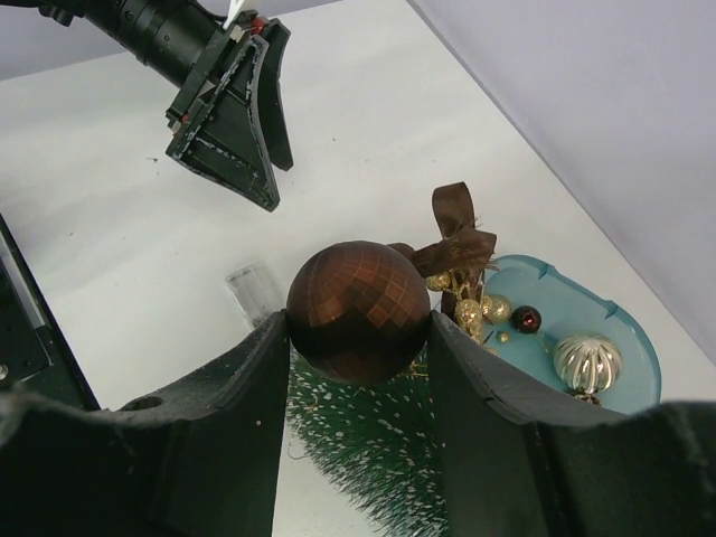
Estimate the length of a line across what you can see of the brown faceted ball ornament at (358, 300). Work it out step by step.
Real span ≈ 4.6 cm
Opposite edges: (349, 383), (366, 242)
Apparent span = √((366 - 349)² + (383 - 242)²) = 142 px
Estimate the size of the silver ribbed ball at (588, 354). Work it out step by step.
Real span ≈ 7.2 cm
Opposite edges: (588, 332), (588, 393)
Apparent span = 393 - 332 = 61 px
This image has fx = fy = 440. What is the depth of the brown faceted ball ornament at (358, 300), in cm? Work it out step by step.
Depth = focal length × real span / apparent span = 440 × 4.6 / 142 = 14.3 cm
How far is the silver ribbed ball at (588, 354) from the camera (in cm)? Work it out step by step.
Depth = focal length × real span / apparent span = 440 × 7.2 / 61 = 51.9 cm
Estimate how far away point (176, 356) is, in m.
0.46
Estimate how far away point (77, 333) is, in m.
0.45
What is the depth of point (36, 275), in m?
0.46
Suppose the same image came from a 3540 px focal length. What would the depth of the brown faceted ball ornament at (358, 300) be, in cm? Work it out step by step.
Depth = focal length × real span / apparent span = 3540 × 4.6 / 142 = 114.7 cm
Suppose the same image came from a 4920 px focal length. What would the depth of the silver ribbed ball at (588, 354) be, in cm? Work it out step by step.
Depth = focal length × real span / apparent span = 4920 × 7.2 / 61 = 580.7 cm
